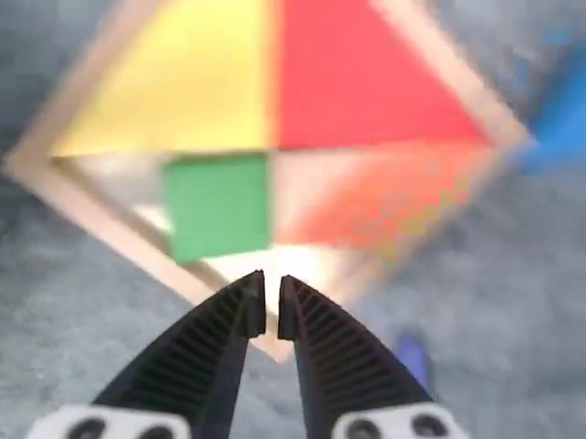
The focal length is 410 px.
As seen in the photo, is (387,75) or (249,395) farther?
(249,395)

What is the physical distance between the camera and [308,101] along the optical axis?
5.06 inches

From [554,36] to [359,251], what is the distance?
0.093 m

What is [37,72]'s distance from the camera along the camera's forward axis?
0.443 feet

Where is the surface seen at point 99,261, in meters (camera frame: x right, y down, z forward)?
(-0.072, 0.018, 0.159)

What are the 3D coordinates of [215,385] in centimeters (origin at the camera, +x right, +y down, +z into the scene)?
(-1.4, 3.4, 8.3)

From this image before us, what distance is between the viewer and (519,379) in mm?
178

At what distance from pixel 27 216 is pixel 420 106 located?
14.2 cm

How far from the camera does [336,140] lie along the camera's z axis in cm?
13.3

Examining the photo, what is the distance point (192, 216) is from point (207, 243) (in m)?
0.011

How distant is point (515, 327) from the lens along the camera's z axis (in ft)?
0.557

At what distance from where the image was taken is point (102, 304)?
0.166 m

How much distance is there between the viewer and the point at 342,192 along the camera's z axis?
14.4 cm

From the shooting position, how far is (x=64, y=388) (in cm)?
18.0

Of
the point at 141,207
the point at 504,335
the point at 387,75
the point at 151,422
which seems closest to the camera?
the point at 151,422

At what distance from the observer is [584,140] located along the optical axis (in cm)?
13.3

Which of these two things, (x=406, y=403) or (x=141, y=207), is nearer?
(x=406, y=403)

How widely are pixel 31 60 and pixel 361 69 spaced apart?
0.344ft

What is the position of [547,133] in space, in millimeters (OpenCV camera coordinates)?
(82, -26, 133)

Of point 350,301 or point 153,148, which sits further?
point 350,301

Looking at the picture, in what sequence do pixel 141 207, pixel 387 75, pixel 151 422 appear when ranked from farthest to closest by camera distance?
1. pixel 141 207
2. pixel 387 75
3. pixel 151 422

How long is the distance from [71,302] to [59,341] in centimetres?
2.0
